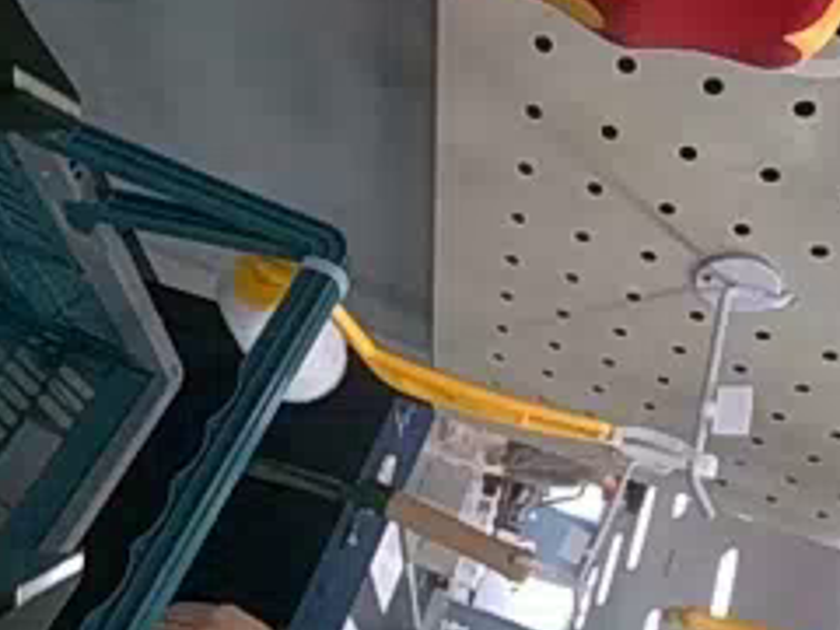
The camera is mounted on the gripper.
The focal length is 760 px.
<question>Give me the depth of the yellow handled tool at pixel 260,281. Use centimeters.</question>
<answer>27.1 cm</answer>
